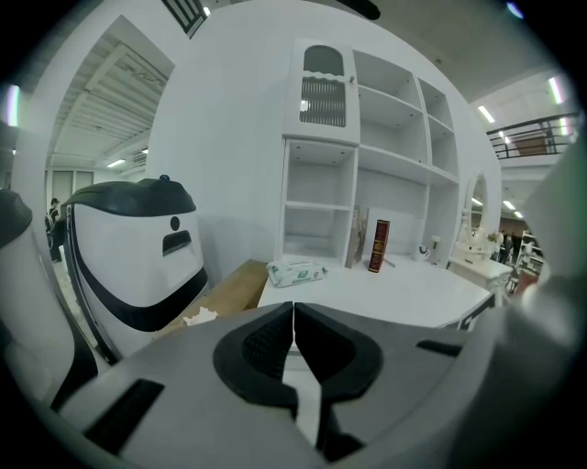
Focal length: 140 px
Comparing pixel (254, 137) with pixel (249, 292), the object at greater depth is pixel (254, 137).
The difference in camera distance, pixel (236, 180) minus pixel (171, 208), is 33.9 cm.
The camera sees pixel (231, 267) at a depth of 85.7 cm.
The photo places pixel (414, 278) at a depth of 47.3 cm.
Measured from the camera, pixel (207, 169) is 73.9 cm away.
